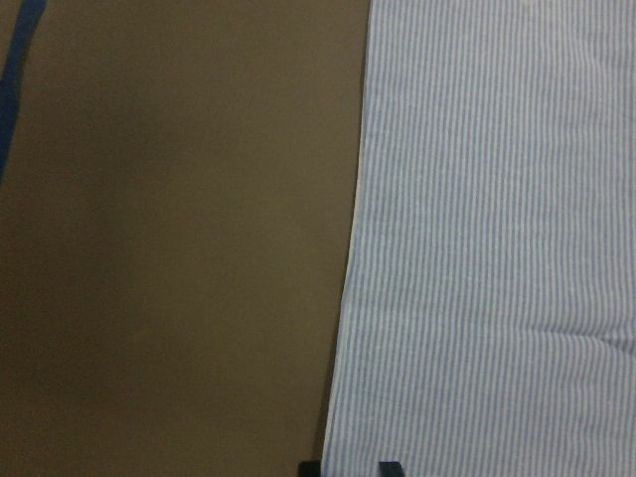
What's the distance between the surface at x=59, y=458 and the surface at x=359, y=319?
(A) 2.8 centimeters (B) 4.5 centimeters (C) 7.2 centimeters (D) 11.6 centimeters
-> (D) 11.6 centimeters
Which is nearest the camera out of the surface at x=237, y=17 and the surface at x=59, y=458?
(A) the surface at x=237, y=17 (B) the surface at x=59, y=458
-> (B) the surface at x=59, y=458
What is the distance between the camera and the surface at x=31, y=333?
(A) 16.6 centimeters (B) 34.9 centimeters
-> (A) 16.6 centimeters
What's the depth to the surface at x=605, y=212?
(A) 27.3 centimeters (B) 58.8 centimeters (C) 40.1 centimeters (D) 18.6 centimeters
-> (D) 18.6 centimeters
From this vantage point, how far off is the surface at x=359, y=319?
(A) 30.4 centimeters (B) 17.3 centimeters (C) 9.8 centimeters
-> (B) 17.3 centimeters
